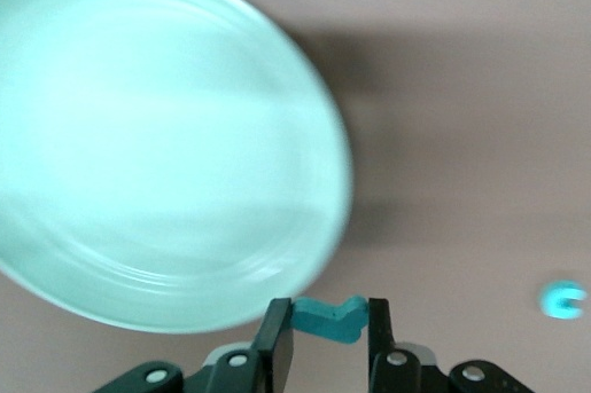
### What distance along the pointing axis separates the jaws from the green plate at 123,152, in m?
0.073

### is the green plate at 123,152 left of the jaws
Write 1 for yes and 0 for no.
1

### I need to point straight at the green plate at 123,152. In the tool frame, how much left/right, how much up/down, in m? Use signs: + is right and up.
(-0.112, 0.058)

